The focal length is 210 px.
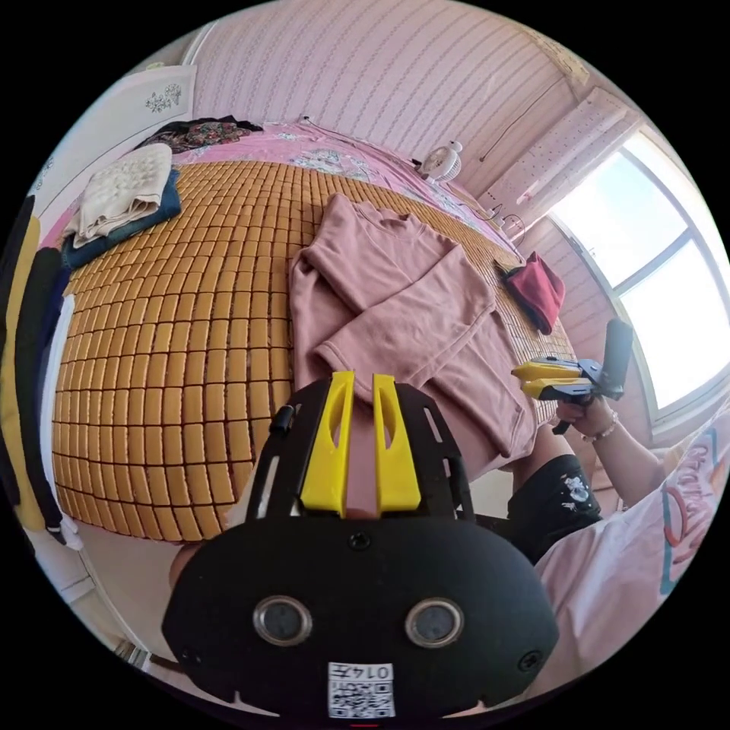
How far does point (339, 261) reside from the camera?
29.6cm

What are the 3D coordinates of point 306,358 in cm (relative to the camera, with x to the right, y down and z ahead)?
(-6.8, -1.5, 23.1)

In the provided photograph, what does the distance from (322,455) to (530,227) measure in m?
2.24

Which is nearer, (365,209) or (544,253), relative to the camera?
(365,209)

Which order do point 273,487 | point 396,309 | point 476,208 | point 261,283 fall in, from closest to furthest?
point 273,487
point 261,283
point 396,309
point 476,208

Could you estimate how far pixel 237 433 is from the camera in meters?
0.18

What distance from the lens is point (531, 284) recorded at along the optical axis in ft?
1.89

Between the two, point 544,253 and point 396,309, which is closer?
point 396,309

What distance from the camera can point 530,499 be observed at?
1.065 ft

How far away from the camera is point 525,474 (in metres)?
0.39

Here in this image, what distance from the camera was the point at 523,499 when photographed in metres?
0.34

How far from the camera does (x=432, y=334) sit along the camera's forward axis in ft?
1.10

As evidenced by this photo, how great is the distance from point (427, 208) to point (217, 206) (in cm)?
69.0

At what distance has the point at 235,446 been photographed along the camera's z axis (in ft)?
0.58

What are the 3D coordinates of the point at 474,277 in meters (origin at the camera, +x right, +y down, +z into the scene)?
(0.274, -0.242, 0.476)

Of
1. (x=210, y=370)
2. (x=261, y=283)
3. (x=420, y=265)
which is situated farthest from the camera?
(x=420, y=265)

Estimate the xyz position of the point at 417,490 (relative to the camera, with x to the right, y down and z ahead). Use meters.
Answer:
(0.016, 0.039, 0.063)

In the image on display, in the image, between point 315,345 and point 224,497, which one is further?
point 315,345

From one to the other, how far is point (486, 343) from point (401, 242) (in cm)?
29.1

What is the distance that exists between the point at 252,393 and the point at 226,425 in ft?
0.14

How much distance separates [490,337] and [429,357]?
213 mm

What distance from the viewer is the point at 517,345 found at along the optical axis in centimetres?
49.2

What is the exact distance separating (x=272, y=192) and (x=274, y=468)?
21.54 inches
